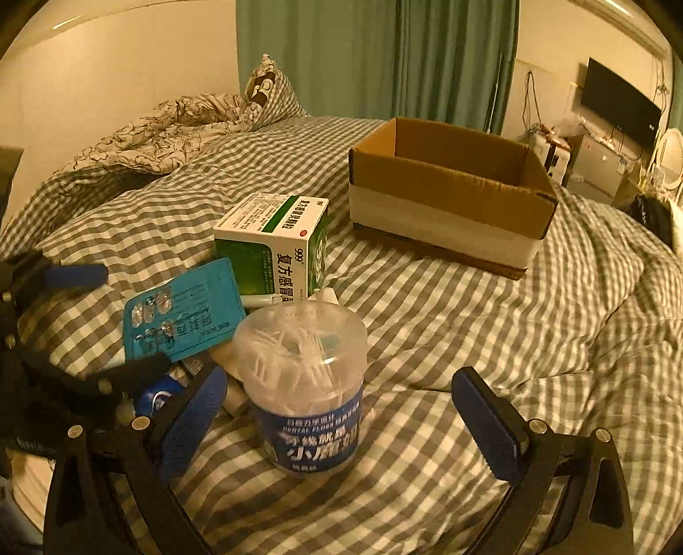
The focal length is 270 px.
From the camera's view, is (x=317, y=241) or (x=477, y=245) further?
(x=477, y=245)

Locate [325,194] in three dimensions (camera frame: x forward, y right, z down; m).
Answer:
(0.402, -0.025, -0.126)

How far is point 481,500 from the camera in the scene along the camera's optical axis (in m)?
0.13

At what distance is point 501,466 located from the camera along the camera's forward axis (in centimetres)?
6.0

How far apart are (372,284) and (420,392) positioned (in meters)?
0.12

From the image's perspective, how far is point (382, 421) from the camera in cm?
15.9

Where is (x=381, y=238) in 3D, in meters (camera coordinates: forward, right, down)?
(0.317, 0.047, -0.046)

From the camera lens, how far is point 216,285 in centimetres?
16.9

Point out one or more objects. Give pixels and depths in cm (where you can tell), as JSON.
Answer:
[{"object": "dark flat screen", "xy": [620, 108]}, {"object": "bed", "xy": [429, 345], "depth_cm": 21.2}, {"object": "cluttered dresser", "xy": [598, 163]}, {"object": "round vanity mirror", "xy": [671, 161]}, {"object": "pillow", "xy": [270, 90], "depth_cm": 57.3}, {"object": "crumpled floral quilt", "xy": [163, 132], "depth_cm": 55.9}]

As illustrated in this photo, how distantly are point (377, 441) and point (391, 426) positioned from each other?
15 mm

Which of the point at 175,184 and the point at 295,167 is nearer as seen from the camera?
the point at 175,184

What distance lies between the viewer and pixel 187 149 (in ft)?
1.62

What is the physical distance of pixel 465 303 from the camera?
0.25 meters

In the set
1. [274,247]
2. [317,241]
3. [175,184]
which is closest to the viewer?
[274,247]

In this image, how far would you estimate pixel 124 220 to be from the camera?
0.21 m

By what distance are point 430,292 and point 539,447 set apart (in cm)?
21.0

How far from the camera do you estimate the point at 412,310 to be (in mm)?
246

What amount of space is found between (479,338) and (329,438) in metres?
0.17
